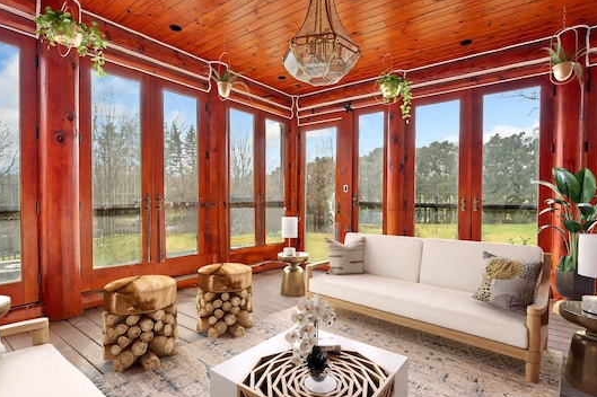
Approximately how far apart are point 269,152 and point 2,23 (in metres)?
3.57

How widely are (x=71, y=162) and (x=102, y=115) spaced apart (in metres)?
0.74

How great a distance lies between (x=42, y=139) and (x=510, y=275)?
166 inches

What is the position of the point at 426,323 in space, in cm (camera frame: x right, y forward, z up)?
(103, 260, -100)

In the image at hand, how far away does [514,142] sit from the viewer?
4.12 m

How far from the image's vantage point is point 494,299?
240cm

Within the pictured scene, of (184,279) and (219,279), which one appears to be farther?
(184,279)

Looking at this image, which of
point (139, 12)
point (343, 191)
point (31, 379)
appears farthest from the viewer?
point (343, 191)

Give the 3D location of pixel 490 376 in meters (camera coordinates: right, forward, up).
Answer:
(1.32, 2.23, -1.23)

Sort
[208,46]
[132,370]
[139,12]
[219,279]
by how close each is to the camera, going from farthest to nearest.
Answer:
[208,46] → [139,12] → [219,279] → [132,370]

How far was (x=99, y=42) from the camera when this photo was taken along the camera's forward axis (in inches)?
112

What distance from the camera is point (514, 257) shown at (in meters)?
2.71

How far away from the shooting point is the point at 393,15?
3.35 meters

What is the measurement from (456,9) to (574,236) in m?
2.60

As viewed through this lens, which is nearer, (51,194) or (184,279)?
(51,194)

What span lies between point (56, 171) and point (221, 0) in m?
2.26

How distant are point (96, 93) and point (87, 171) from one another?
884 millimetres

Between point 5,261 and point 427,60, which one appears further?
point 427,60

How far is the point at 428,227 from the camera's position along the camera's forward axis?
15.4 feet

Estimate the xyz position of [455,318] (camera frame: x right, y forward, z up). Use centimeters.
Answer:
(118, 244, -91)

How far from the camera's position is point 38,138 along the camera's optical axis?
3.09 metres

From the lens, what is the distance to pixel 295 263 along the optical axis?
4078mm

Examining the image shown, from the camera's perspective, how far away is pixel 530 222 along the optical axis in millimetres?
4014
